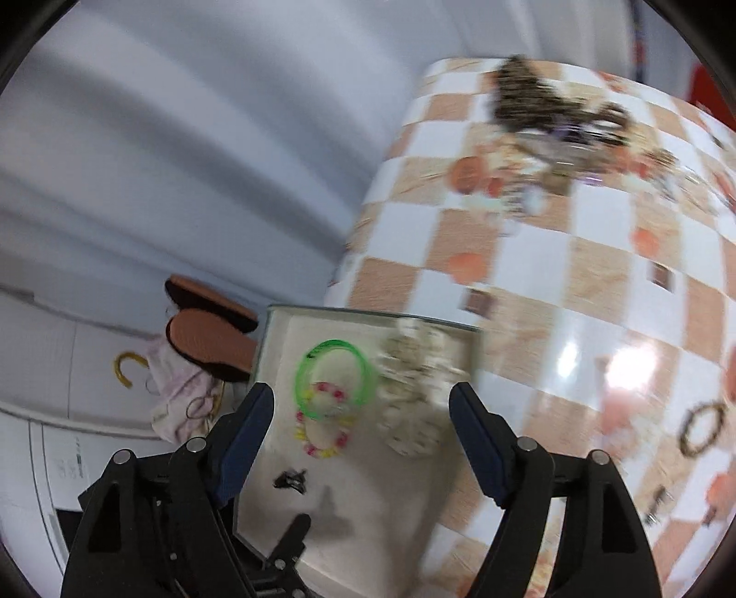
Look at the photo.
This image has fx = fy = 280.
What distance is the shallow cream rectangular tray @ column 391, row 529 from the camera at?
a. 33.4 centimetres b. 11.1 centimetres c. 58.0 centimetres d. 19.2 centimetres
d. 19.2 centimetres
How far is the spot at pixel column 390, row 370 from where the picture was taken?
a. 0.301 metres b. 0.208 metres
b. 0.208 metres
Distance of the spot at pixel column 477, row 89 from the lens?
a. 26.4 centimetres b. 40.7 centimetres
a. 26.4 centimetres
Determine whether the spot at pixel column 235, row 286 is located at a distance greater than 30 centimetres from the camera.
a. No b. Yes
b. Yes
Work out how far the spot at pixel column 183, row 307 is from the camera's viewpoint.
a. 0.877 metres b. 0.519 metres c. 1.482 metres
b. 0.519 metres
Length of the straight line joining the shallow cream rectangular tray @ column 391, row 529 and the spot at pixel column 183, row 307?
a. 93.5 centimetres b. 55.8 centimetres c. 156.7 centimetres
b. 55.8 centimetres
